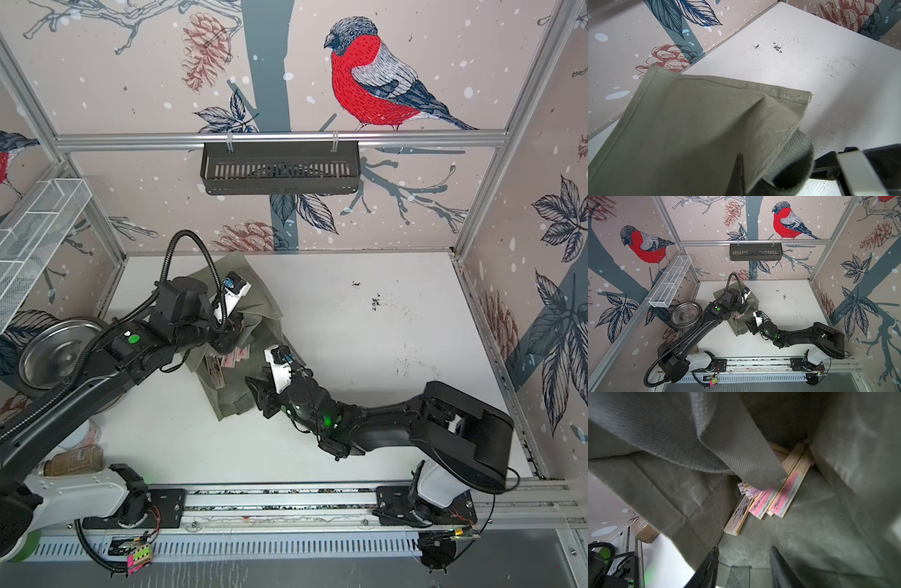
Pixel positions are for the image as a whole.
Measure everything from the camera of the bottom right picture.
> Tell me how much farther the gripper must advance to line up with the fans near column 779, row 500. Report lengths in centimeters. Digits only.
14.1
